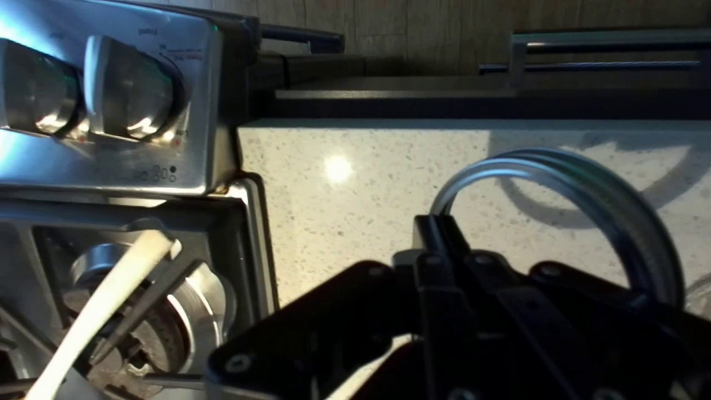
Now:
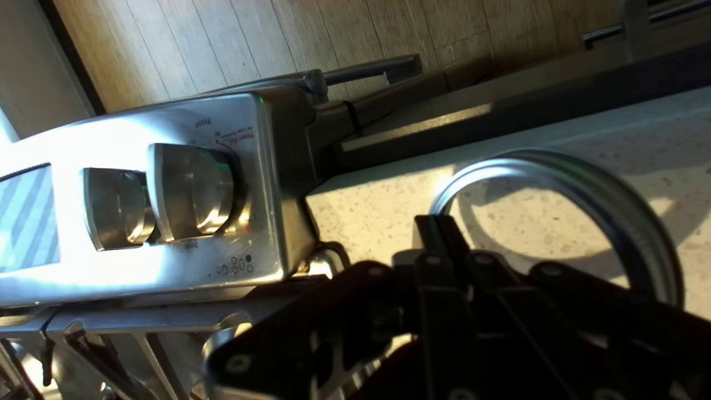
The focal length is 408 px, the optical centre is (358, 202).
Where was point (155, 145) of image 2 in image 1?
[103, 38]
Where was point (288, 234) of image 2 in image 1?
[216, 156]
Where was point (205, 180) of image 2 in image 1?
[145, 87]
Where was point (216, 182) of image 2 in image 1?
[156, 92]
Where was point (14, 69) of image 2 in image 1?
out of view
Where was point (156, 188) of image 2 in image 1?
[95, 79]
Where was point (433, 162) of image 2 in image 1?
[357, 125]
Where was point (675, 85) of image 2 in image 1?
[528, 112]
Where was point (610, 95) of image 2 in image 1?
[489, 108]
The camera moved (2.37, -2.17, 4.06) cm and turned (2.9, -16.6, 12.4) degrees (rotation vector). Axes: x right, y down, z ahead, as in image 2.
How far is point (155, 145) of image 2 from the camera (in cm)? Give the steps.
Match in image 1: (103, 38)
Lens distortion: small
Without the rotation = (103, 38) rotated by (-2.9, 16.6, -12.4) degrees = (225, 119)
Shift in x = 225 - 155 = 70 px
Pixels from centre = 225 - 358 = -133 px
Depth = (focal length * move right - pixels from centre * move ahead) / shift = (408 * 2.37 - (-133) * 4.06) / 70 = (966.96 - (-539.98)) / 70 = 1506.94 / 70 = 21.5 cm
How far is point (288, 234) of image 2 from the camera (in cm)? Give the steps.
Match in image 1: (216, 156)
Lens distortion: small
Without the rotation = (216, 156) rotated by (-2.9, 16.6, -12.4) degrees = (335, 196)
Shift in x = 335 - 288 = 47 px
Pixels from centre = 335 - 358 = -23 px
Depth = (focal length * move right - pixels from centre * move ahead) / shift = (408 * 2.37 - (-23) * 4.06) / 47 = (966.96 - (-93.38)) / 47 = 1060.34 / 47 = 22.6 cm
